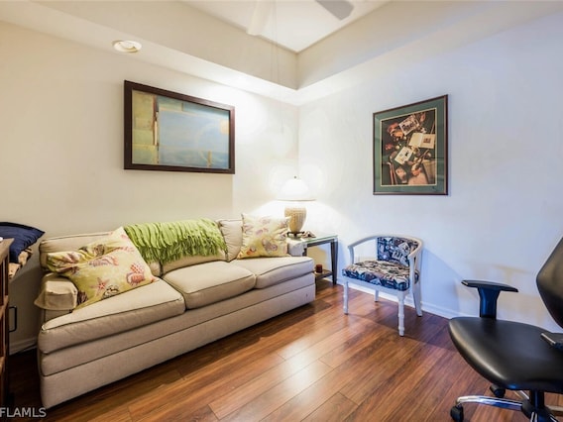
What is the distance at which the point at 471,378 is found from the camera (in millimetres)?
1617

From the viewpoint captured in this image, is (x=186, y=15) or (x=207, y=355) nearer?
(x=207, y=355)

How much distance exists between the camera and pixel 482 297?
1.51 meters

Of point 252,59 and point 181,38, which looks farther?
point 252,59

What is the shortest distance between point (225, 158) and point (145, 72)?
1046 mm

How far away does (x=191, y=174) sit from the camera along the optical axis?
112 inches

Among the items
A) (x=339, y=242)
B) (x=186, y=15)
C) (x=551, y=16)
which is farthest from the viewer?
(x=339, y=242)

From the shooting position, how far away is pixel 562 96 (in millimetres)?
1798

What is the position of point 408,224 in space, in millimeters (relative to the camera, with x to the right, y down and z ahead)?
(1283, 135, 2663)

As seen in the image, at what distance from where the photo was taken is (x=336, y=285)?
3.30 metres

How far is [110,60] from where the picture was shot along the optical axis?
2.37 metres

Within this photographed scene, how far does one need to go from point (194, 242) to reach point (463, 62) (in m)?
2.81

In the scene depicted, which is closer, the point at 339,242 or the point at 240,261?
the point at 240,261

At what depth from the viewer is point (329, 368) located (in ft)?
5.80

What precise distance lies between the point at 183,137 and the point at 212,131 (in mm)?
320

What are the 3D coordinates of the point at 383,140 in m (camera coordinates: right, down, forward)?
(1.07, -0.75, 2.81)

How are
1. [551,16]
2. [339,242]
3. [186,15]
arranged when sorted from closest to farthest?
[551,16] → [186,15] → [339,242]

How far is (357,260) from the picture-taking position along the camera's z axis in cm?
309

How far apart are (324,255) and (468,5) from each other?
8.96 feet

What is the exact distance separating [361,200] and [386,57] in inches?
56.1

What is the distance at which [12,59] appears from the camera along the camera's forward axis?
6.62 feet

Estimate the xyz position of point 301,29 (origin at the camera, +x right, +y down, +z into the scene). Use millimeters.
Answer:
(209, -1825, 2710)

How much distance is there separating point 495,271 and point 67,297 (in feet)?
9.78
